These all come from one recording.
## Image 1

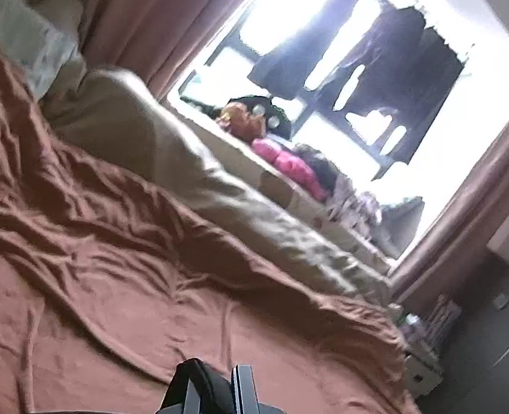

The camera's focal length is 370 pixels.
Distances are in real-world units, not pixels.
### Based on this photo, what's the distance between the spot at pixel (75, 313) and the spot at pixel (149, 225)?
0.36 meters.

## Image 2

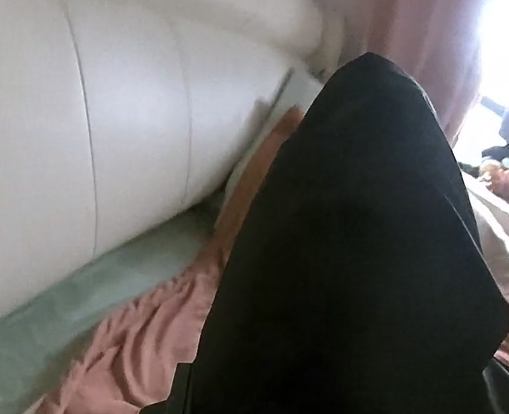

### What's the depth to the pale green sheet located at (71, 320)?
0.42 meters.

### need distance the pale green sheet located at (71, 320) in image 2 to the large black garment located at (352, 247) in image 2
0.44 meters.

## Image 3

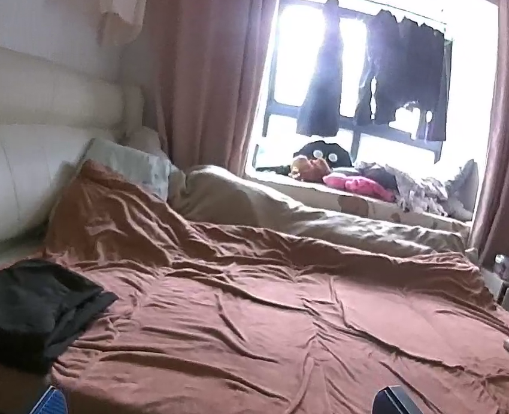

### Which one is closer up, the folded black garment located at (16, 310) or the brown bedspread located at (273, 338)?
The folded black garment.

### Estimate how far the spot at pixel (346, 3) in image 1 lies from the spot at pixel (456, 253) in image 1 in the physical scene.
1.56 meters.

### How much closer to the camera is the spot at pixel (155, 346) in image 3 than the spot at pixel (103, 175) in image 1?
0.21 meters.

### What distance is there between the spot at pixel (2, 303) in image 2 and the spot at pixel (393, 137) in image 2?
0.42 meters.

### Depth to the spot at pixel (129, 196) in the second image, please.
0.49 meters.

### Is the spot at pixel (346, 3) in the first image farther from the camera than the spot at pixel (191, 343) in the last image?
Yes.

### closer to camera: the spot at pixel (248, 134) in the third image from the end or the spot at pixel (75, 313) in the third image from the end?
The spot at pixel (75, 313) in the third image from the end.

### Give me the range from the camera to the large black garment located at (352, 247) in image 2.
0.09 meters.

